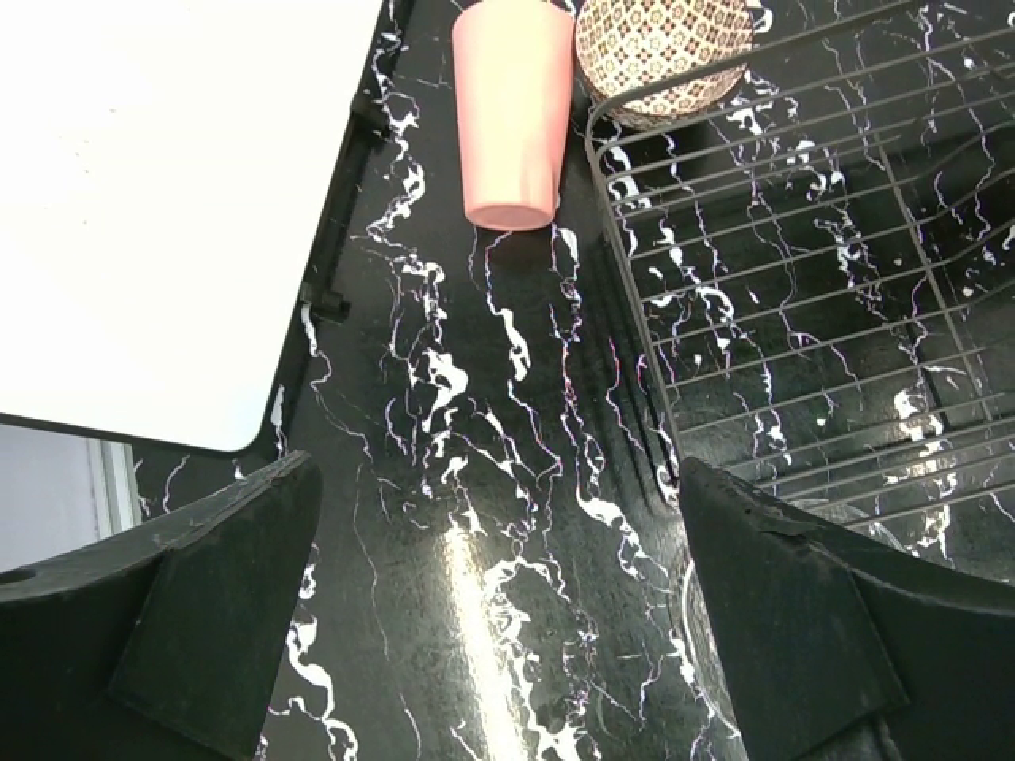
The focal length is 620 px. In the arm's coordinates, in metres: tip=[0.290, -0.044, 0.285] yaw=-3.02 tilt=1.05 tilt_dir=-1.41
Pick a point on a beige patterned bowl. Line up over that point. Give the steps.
Beige patterned bowl: at (631, 43)
Spot straight below the gripper: (537, 489)
Offset right in the image: about 0.070 m
Offset up in the image: about 0.319 m
Image right, in the arm's axes = (cos(yaw), sin(yaw)) = (cos(-3.02), sin(-3.02)) = (-0.993, -0.121)
Image up, in the arm's axes = (-sin(yaw), cos(yaw)) = (0.121, -0.993)
Move = offset right * image right + offset up * image up = 0.070 * (-0.993, -0.121) + 0.319 * (0.121, -0.993) = (-0.031, -0.325) m
Goal = tip + move = (0.290, -0.044) + (-0.031, -0.325) = (0.259, -0.369) m
Length of the move = sqrt((-0.031)^2 + (-0.325)^2) = 0.326 m
Lined up before moving (within 0.02 m)? 0.326 >= 0.02, so no
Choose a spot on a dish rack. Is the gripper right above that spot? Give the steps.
Dish rack: at (812, 233)
Spot straight below the gripper: (537, 489)
Offset right in the image: about 0.195 m
Offset up in the image: about 0.179 m
Image right, in the arm's axes = (cos(yaw), sin(yaw)) = (cos(-3.02), sin(-3.02)) = (-0.993, -0.121)
Image up, in the arm's axes = (-sin(yaw), cos(yaw)) = (0.121, -0.993)
Move = offset right * image right + offset up * image up = 0.195 * (-0.993, -0.121) + 0.179 * (0.121, -0.993) = (-0.172, -0.201) m
Goal = tip + move = (0.290, -0.044) + (-0.172, -0.201) = (0.118, -0.245) m
Length of the move = sqrt((-0.172)^2 + (-0.201)^2) = 0.265 m
Lined up (within 0.02 m)? 0.265 >= 0.02, so no
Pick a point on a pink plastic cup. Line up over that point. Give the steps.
Pink plastic cup: at (509, 43)
Spot straight below the gripper: (537, 489)
Offset right in the image: about -0.014 m
Offset up in the image: about 0.274 m
Image right, in the arm's axes = (cos(yaw), sin(yaw)) = (cos(-3.02), sin(-3.02)) = (-0.993, -0.121)
Image up, in the arm's axes = (-sin(yaw), cos(yaw)) = (0.121, -0.993)
Move = offset right * image right + offset up * image up = -0.014 * (-0.993, -0.121) + 0.274 * (0.121, -0.993) = (0.047, -0.270) m
Goal = tip + move = (0.290, -0.044) + (0.047, -0.270) = (0.337, -0.314) m
Length of the move = sqrt(0.047^2 + (-0.270)^2) = 0.274 m
Lined up before moving (within 0.02 m)? 0.274 >= 0.02, so no
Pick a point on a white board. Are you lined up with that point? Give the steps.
White board: at (170, 127)
Spot straight below the gripper: (537, 489)
Offset right in the image: about -0.209 m
Offset up in the image: about 0.203 m
Image right, in the arm's axes = (cos(yaw), sin(yaw)) = (cos(-3.02), sin(-3.02)) = (-0.993, -0.121)
Image up, in the arm's axes = (-sin(yaw), cos(yaw)) = (0.121, -0.993)
Move = offset right * image right + offset up * image up = -0.209 * (-0.993, -0.121) + 0.203 * (0.121, -0.993) = (0.232, -0.176) m
Goal = tip + move = (0.290, -0.044) + (0.232, -0.176) = (0.522, -0.220) m
Length of the move = sqrt(0.232^2 + (-0.176)^2) = 0.291 m
Lined up (within 0.02 m)? 0.291 >= 0.02, so no
